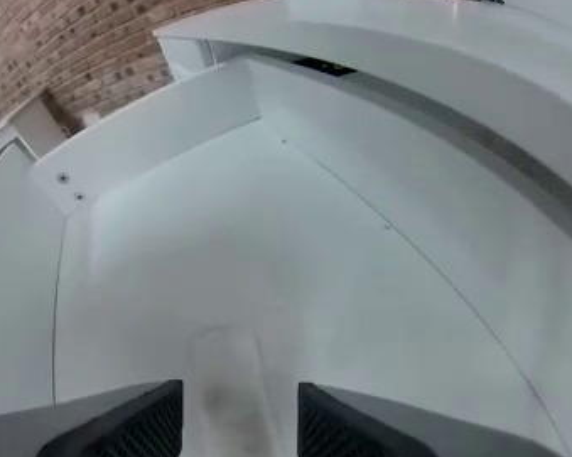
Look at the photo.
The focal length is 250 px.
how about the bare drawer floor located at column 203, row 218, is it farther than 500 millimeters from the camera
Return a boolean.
False

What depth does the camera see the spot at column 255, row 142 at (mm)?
284 millimeters or so.

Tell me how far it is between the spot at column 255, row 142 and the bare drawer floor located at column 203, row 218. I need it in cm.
Best guess: 11.9 centimeters.

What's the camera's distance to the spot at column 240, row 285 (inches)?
6.5 inches from the camera.

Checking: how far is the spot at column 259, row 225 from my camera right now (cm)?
I'd say 20.0 centimeters.

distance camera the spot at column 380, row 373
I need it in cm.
Around 12.2 centimeters.

